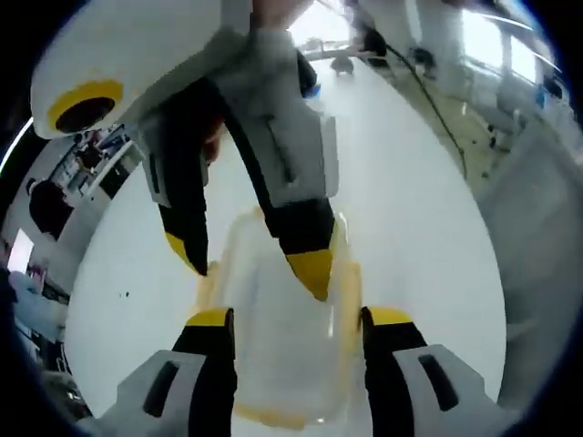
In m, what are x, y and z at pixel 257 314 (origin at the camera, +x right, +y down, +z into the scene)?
(-0.044, 0.103, 0.188)

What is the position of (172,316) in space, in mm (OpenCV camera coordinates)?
(-174, 136, 203)

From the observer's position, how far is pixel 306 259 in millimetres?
86

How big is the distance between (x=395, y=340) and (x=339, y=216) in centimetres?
18.7

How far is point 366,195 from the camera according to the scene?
25.1 cm

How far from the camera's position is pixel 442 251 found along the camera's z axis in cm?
17.5

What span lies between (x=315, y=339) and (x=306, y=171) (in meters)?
0.163

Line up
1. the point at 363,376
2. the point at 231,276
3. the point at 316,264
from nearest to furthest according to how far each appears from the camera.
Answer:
the point at 316,264 → the point at 363,376 → the point at 231,276

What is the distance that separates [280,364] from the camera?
15.0cm

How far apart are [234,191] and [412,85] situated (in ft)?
12.136

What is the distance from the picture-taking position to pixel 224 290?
0.213m

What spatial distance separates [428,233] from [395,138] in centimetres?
21.2

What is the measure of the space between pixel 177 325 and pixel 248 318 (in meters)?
0.113

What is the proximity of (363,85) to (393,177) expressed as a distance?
0.535 m

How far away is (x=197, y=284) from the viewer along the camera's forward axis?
0.227 meters

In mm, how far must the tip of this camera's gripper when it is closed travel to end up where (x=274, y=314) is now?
81

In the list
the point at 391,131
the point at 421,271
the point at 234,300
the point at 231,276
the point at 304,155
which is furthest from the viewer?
the point at 391,131

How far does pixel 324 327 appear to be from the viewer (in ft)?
0.543

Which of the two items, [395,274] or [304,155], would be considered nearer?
[304,155]

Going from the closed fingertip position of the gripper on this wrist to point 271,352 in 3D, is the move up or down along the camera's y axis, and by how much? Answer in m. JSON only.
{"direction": "down", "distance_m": 0.084}

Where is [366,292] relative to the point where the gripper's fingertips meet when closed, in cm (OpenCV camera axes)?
(7.2, 2.4, 5.2)

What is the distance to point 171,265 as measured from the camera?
25.8 cm

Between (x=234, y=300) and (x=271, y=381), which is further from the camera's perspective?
(x=234, y=300)

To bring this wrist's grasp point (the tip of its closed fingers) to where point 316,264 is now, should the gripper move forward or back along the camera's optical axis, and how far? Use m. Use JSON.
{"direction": "back", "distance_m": 0.037}

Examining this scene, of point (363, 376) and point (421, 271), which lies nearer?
point (363, 376)

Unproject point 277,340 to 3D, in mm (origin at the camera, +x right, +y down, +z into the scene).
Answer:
(-20, 122, 166)

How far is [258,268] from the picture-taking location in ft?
0.731
